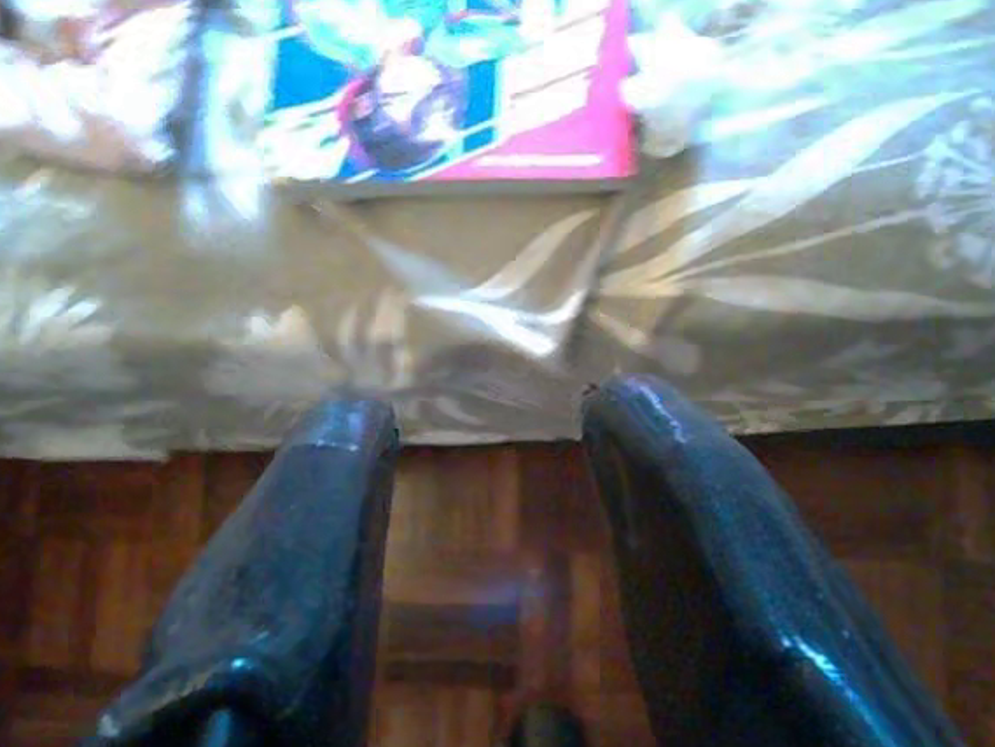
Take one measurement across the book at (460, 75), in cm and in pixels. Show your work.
Real span ≈ 15.8 cm
Edges: (275, 75), (625, 75)
Span in the image = 625 - 275 = 350 px
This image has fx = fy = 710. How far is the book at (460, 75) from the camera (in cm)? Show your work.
Depth = focal length · real span / span in the image = 710 · 15.8 / 350 = 32.1 cm
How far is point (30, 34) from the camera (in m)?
0.336
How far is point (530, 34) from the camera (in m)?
0.311
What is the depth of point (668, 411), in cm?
8.0
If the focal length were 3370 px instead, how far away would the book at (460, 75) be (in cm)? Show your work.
Depth = focal length · real span / span in the image = 3370 · 15.8 / 350 = 152.1 cm
